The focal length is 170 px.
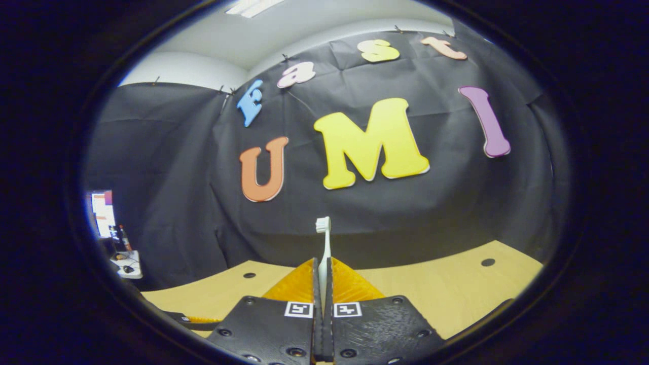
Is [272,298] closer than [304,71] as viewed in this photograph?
Yes

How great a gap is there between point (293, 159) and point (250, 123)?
44.8cm

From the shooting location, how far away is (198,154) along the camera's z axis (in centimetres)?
81.6

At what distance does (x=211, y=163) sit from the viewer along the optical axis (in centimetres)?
88.3

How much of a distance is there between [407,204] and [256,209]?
1.987 ft

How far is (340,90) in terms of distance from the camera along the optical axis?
0.558 meters

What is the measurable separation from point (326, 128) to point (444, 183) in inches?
17.75

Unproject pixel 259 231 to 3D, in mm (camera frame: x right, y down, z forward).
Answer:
(-286, 217, 634)

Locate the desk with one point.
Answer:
[457, 289]

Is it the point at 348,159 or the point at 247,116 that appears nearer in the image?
the point at 348,159

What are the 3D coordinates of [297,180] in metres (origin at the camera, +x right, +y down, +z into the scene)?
(-0.106, -0.028, 0.600)

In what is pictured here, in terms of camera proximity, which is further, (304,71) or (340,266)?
(304,71)

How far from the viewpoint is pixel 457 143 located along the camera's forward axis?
347mm

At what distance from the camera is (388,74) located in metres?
0.471

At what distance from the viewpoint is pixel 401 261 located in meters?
0.439

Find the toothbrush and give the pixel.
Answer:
[327,249]

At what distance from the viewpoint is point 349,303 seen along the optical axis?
2.52 inches

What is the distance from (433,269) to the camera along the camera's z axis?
354 millimetres

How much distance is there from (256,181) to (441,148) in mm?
740

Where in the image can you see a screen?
(104, 212)
